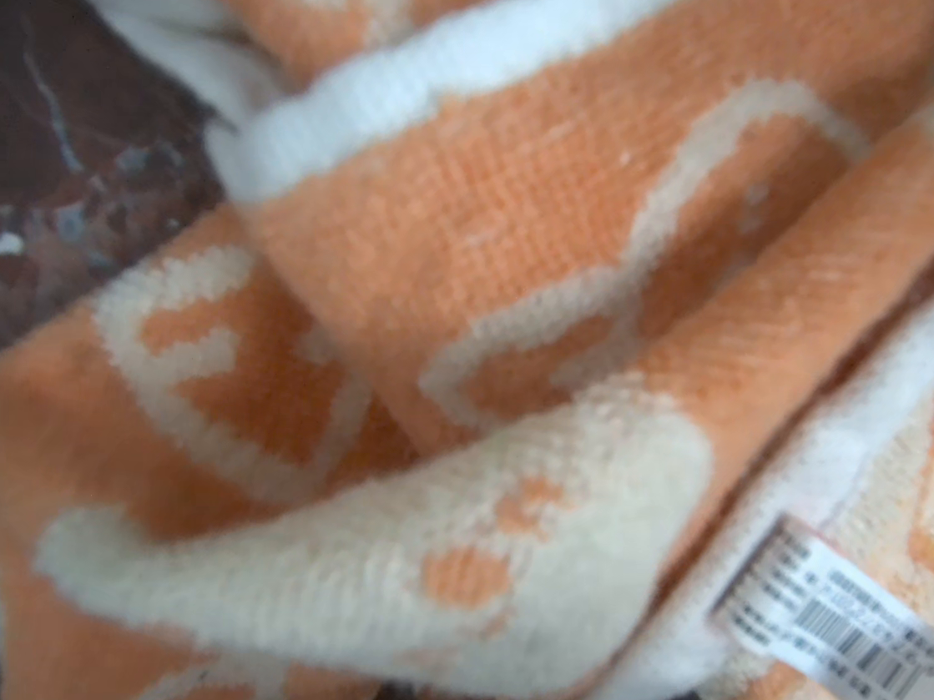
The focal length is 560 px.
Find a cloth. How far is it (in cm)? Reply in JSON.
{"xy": [707, 220], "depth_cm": 6.2}
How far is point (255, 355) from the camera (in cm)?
7.8
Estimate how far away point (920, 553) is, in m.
0.09
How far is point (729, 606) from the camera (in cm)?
6.9
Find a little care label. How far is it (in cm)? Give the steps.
Pixel: (802, 610)
Endpoints: (812, 678), (883, 589)
Apparent size = √((883 - 812)² + (678 - 589)²) = 114 px
Actual size ≈ 1.6 cm
Depth = focal length · actual size / apparent size = 560 · 1.6 / 114 = 7.9 cm
